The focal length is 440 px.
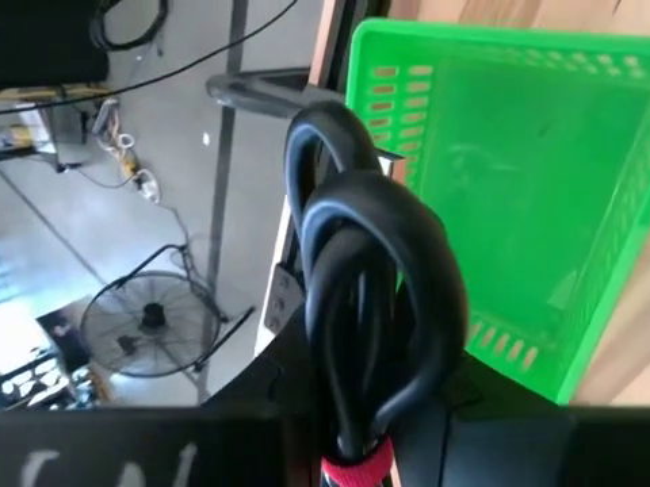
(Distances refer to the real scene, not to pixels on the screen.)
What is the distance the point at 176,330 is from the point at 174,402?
3.840ft

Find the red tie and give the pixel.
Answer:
(356, 471)

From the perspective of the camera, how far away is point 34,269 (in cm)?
396.6

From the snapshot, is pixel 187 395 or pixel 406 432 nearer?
pixel 406 432

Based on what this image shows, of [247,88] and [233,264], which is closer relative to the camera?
[247,88]

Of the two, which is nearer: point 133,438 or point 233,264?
point 133,438

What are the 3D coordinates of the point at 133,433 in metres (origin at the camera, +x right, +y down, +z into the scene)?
(-0.016, 0.015, 0.035)

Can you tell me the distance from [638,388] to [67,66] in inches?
87.66

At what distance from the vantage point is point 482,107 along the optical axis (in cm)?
20.6

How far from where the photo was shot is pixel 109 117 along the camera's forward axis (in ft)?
7.074

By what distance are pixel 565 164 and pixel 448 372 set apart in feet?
0.532

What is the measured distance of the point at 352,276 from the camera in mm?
68

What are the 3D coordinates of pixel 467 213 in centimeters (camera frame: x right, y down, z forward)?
(7.3, -1.6, 22.8)

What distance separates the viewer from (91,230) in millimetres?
2798

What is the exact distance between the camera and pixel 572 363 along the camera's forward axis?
161 mm

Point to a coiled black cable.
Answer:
[370,272]

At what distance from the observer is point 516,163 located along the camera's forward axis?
204 millimetres

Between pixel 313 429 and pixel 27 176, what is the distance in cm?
391.2

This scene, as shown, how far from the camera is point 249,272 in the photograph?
5.965ft
